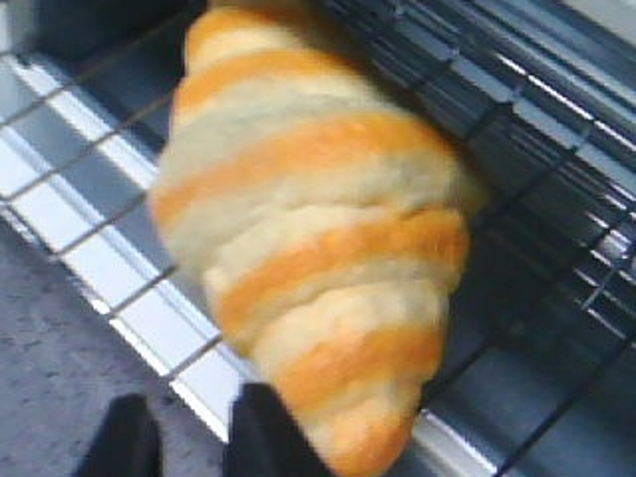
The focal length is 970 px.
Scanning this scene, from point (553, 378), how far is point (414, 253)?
0.338 feet

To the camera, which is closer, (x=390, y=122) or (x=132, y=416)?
(x=132, y=416)

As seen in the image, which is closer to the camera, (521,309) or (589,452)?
(589,452)

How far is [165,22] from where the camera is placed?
380mm

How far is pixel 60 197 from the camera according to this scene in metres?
0.317

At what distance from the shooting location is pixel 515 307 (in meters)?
0.333

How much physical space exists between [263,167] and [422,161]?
3.9cm

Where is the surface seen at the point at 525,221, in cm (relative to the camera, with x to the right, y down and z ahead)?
(7.3, -0.6, 35.9)

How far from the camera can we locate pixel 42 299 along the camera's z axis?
13.12 inches

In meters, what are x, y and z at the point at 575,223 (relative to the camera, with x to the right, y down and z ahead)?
(0.090, -0.006, 0.360)

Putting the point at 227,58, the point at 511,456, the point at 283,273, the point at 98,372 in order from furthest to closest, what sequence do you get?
1. the point at 98,372
2. the point at 511,456
3. the point at 227,58
4. the point at 283,273

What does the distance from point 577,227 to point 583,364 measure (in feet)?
0.188

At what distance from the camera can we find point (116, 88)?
13.68 inches

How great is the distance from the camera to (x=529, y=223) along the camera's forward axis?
358mm

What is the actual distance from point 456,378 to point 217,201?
0.107m

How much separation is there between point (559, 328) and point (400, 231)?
0.117 meters

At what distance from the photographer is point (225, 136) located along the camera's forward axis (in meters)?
0.235

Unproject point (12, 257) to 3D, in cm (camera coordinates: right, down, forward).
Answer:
(-11.0, 0.7, 34.1)

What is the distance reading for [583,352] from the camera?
326 millimetres

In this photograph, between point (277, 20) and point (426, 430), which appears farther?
point (426, 430)

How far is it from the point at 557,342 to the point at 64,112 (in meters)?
0.182

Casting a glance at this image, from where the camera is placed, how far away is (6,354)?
0.317m

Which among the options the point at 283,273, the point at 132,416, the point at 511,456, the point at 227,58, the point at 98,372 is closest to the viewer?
the point at 132,416
